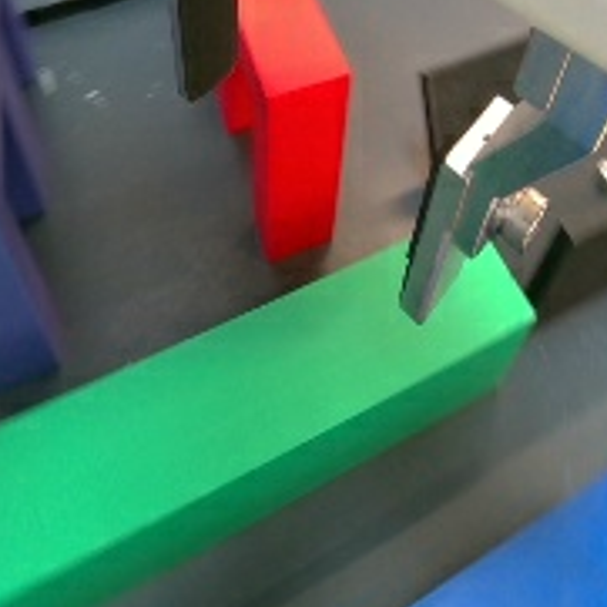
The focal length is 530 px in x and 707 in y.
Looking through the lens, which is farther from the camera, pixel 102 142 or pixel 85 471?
pixel 102 142

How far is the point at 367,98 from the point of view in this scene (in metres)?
0.27

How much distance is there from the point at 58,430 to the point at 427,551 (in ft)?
0.39

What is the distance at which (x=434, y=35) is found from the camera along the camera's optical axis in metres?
0.29

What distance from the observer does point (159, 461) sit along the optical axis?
0.480 ft

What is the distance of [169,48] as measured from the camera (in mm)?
280

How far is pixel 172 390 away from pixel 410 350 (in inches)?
2.88

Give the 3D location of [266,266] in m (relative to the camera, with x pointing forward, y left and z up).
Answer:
(0.222, 0.016, 0.012)

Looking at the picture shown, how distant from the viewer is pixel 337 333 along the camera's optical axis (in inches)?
6.56

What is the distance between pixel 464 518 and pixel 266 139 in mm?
118

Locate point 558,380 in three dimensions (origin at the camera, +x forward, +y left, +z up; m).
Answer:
(0.206, -0.097, -0.022)

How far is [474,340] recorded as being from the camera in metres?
0.17

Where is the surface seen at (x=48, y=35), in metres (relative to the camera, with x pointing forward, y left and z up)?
(0.281, 0.143, 0.113)

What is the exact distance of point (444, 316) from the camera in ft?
0.56

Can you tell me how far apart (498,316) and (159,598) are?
0.13 meters

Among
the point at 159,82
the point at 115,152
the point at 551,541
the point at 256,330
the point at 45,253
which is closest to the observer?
the point at 551,541

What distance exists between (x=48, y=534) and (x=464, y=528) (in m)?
0.13

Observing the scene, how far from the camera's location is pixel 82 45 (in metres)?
0.28

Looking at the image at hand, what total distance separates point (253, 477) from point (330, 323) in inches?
1.71

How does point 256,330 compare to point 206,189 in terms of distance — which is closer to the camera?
point 256,330

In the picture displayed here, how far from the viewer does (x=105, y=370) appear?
197mm

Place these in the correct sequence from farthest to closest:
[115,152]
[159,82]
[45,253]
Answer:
[159,82], [115,152], [45,253]

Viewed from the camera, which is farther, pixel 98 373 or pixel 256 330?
pixel 98 373
